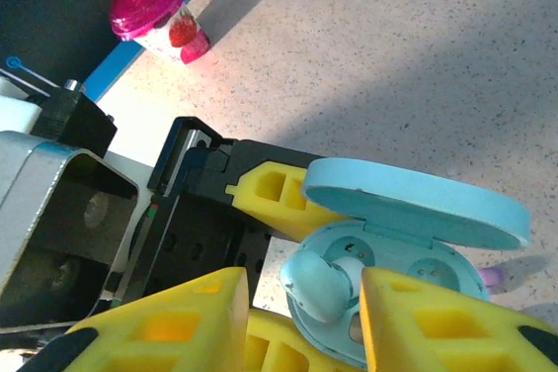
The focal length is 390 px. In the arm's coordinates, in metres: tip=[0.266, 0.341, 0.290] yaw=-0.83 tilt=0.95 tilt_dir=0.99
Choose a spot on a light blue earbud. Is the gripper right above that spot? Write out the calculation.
Light blue earbud: pixel (321, 282)
Going straight down, the gripper lands at: (328, 294)
Offset right in the picture ≈ -0.002 m
Offset up in the picture ≈ 0.003 m
Picture right, in the arm's axes = (cos(yaw), sin(yaw)) = (cos(-0.83), sin(-0.83)) = (0.675, -0.738)
Picture up, in the arm's axes = (-sin(yaw), cos(yaw)) = (0.738, 0.675)
Move = offset right × picture right + offset up × picture up = -0.002 × (0.675, -0.738) + 0.003 × (0.738, 0.675) = (0.001, 0.004) m
New position = tip + move = (0.266, 0.341) + (0.001, 0.004) = (0.267, 0.345) m
Distance to move = √(0.001² + 0.004²) = 0.004 m
Lined up (within 0.02 m)? 0.004 < 0.02, so yes
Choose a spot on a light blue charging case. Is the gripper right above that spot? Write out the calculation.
Light blue charging case: pixel (415, 199)
Going straight down, the gripper lands at: (328, 294)
Offset right in the picture ≈ 0.029 m
Offset up in the picture ≈ 0.018 m
Picture right, in the arm's axes = (cos(yaw), sin(yaw)) = (cos(-0.83), sin(-0.83)) = (0.675, -0.738)
Picture up, in the arm's axes = (-sin(yaw), cos(yaw)) = (0.738, 0.675)
Move = offset right × picture right + offset up × picture up = 0.029 × (0.675, -0.738) + 0.018 × (0.738, 0.675) = (0.033, -0.009) m
New position = tip + move = (0.266, 0.341) + (0.033, -0.009) = (0.299, 0.332) m
Distance to move = √(0.033² + (-0.009)²) = 0.034 m
Lined up (within 0.02 m)? 0.034 ≥ 0.02, so no
